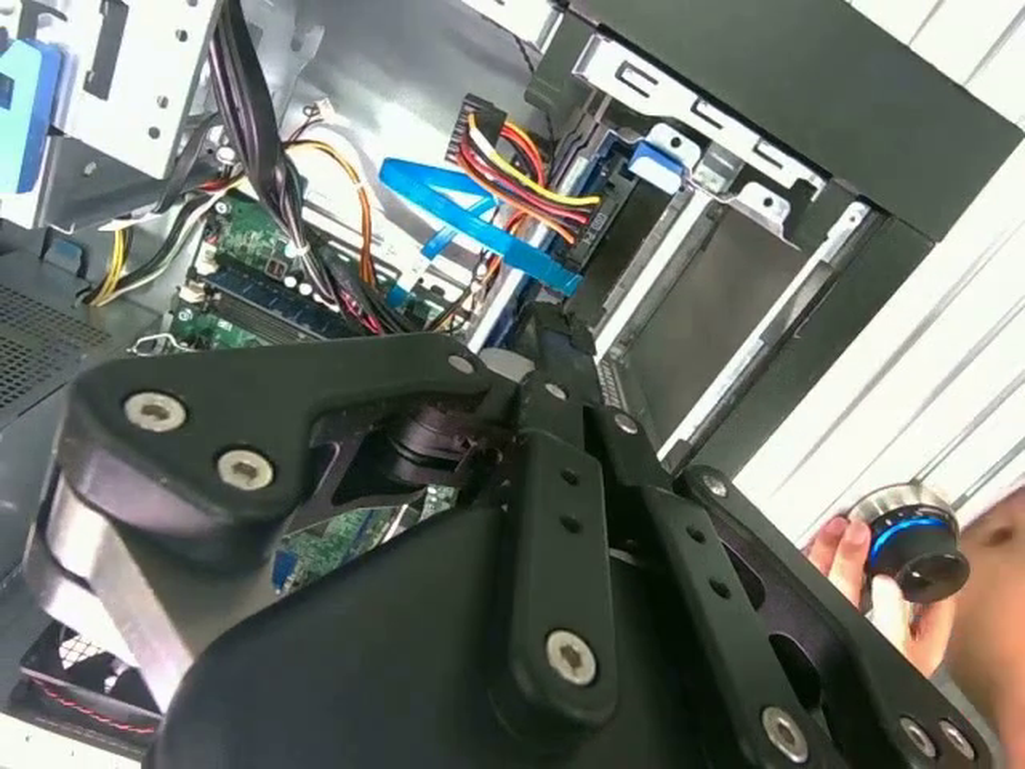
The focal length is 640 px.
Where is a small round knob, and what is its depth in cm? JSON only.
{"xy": [913, 550], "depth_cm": 40.2}
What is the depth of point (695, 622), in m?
0.076
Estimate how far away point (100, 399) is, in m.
0.067
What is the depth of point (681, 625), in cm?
7.8
